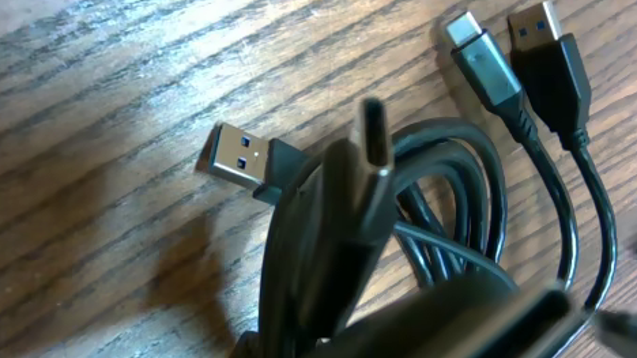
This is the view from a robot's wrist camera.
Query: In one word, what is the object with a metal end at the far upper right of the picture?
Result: Plug
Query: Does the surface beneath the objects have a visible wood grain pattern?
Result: Yes, the surface has a visible wood grain pattern.
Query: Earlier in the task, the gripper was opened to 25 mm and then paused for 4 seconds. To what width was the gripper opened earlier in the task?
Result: 25 mm
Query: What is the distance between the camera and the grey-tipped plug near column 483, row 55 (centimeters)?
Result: 13.4 centimetres
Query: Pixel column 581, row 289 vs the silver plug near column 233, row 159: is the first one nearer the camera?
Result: no
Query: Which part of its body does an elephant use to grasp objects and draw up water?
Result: Its trunk
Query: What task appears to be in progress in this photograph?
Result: The task appears to be handling or sorting cables on a table.
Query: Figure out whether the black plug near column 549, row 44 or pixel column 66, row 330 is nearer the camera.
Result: pixel column 66, row 330
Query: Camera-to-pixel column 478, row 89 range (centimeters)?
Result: 14.0 centimetres
